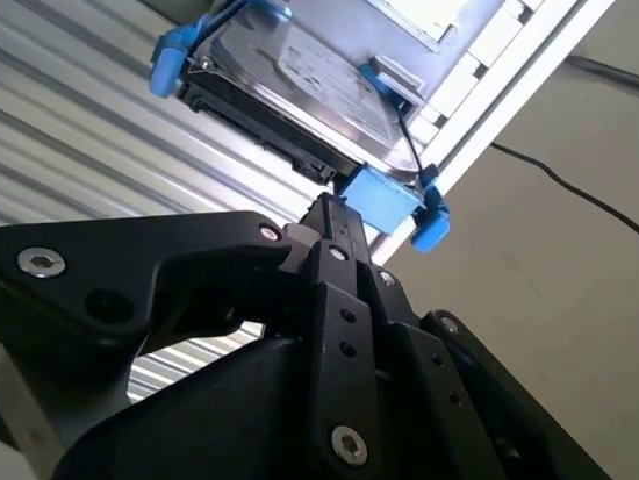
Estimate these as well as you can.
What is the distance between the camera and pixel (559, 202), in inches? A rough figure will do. 50
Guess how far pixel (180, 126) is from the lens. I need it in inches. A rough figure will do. 13
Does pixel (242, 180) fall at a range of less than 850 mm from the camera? Yes
